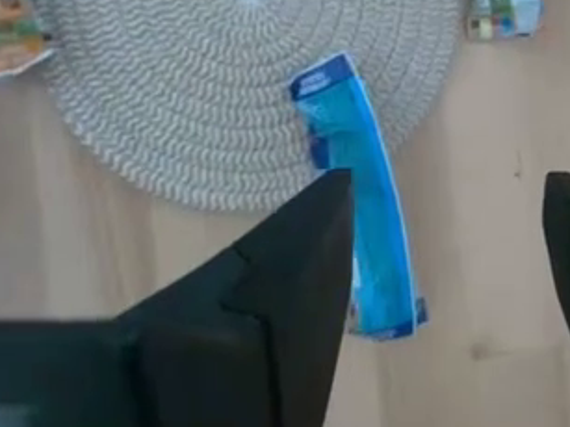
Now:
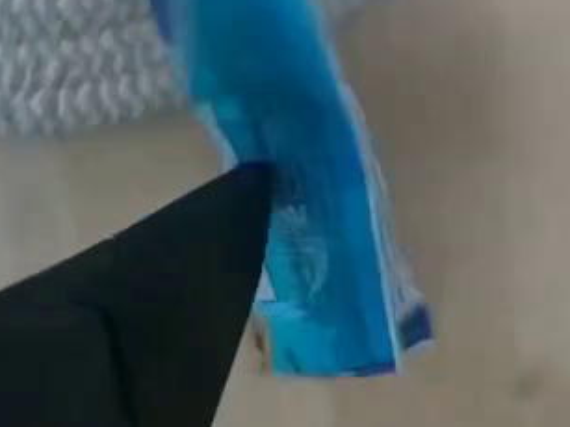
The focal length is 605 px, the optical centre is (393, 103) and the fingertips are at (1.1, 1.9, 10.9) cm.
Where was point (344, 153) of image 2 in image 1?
[393, 211]
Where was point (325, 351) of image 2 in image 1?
[383, 313]
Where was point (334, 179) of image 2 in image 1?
[385, 223]
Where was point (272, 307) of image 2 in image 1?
[359, 290]
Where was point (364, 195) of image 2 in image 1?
[401, 234]
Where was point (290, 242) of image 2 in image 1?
[366, 253]
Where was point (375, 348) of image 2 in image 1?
[406, 313]
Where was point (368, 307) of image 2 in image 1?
[403, 290]
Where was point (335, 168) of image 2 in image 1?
[389, 220]
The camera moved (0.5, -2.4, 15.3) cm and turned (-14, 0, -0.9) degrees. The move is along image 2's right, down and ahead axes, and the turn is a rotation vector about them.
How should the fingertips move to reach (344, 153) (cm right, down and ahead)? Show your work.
Match in image 1: (393, 211)
Lens distortion: small
With the camera's turn undone = (393, 211) rotated by (14, 0, 0.9) degrees = (392, 62)
Shift in y = 62 - 153 = -91 px
Pixels from centre = 62 - 103 = -41 px
Depth = (focal length * move down - pixels from centre * move ahead) / shift = (605 * (-2.4) - (-41) * 15.3) / (-91) = (-1452 - (-627.3)) / (-91) = -824.7 / (-91) = 9.1 cm
Right of the camera = (x - centre x) * depth / focal length = (344 - 393) * 9.1 / 605 = -0.7 cm
Down from the camera = (y - centre y) * depth / focal length = (153 - 103) * 9.1 / 605 = 0.8 cm
From the fingertips = (right, down, depth) - fingertips = (-0.7, 0.8, 9.1) - (1.1, 1.9, 10.9) = (-1.8, -1.1, -1.8) cm
Between the fingers? maybe
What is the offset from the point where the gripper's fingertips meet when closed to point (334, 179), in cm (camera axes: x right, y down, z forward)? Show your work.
Match in image 1: (385, 223)
Lens distortion: small
With the camera's turn undone = (385, 223) rotated by (14, 0, 0.9) degrees = (384, 73)
Shift in y = 73 - 179 = -106 px
Pixels from centre = 73 - 103 = -30 px
Depth = (focal length * move down - pixels from centre * move ahead) / shift = (605 * (-2.4) - (-30) * 15.3) / (-106) = (-1452 - (-459)) / (-106) = -993 / (-106) = 9.4 cm
Right of the camera = (x - centre x) * depth / focal length = (334 - 393) * 9.4 / 605 = -0.9 cm
Down from the camera = (y - centre y) * depth / focal length = (179 - 103) * 9.4 / 605 = 1.2 cm
From the fingertips = (right, down, depth) - fingertips = (-0.9, 1.2, 9.4) - (1.1, 1.9, 10.9) = (-2.0, -0.7, -1.5) cm
Between the fingers? maybe
